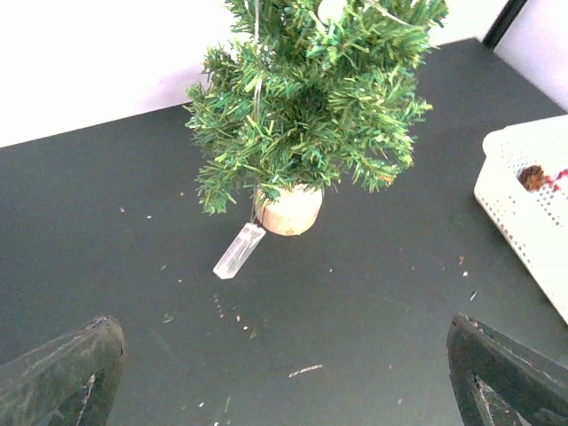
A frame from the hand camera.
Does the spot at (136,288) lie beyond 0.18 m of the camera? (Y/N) Y
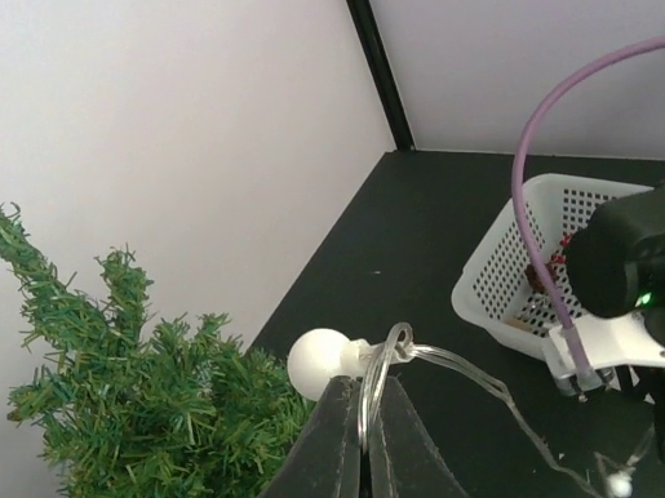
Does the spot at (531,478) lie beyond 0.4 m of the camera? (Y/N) Y
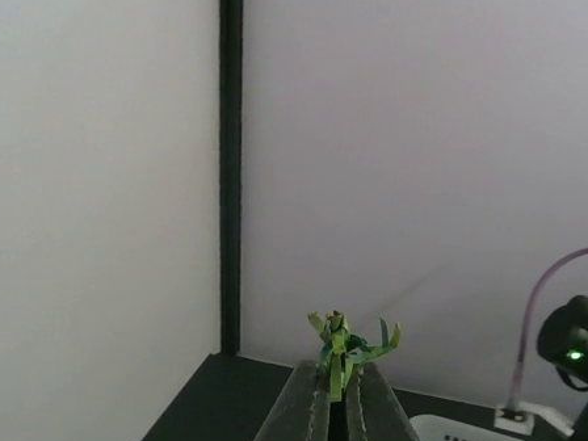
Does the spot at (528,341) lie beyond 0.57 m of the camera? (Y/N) Y
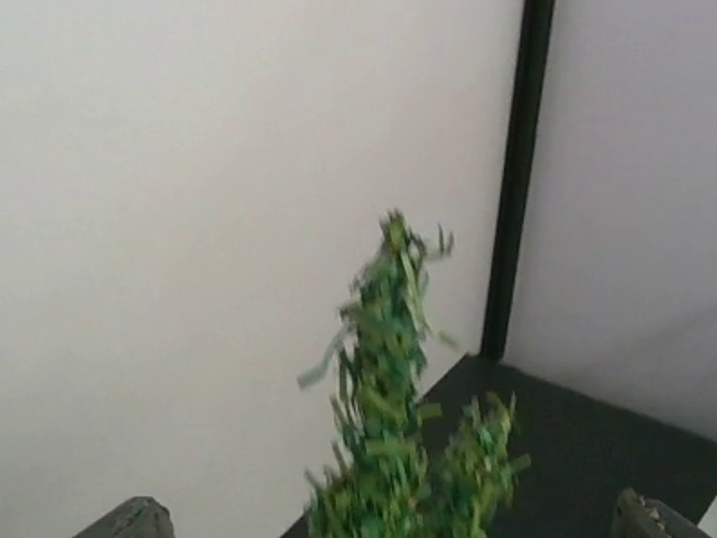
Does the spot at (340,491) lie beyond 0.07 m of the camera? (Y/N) Y
